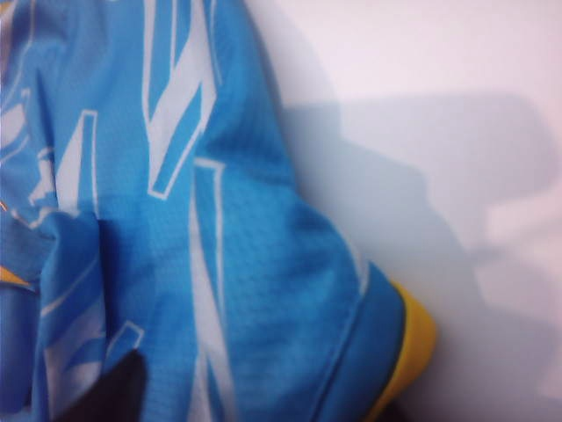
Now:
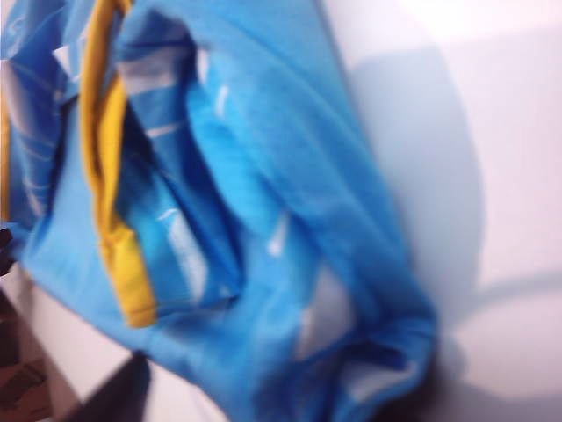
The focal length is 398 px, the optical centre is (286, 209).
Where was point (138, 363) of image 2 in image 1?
on the gripper
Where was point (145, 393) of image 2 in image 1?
on the gripper
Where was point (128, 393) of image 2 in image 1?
on the gripper
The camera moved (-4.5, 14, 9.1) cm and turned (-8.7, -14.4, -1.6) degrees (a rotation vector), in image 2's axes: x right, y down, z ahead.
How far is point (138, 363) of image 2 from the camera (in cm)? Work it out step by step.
Same point in image 1: it moves with the camera, so can't triangulate
Depth ≈ 9.1 cm
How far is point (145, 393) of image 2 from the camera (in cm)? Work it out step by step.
Same point in image 1: it moves with the camera, so can't triangulate
Depth ≈ 9.4 cm
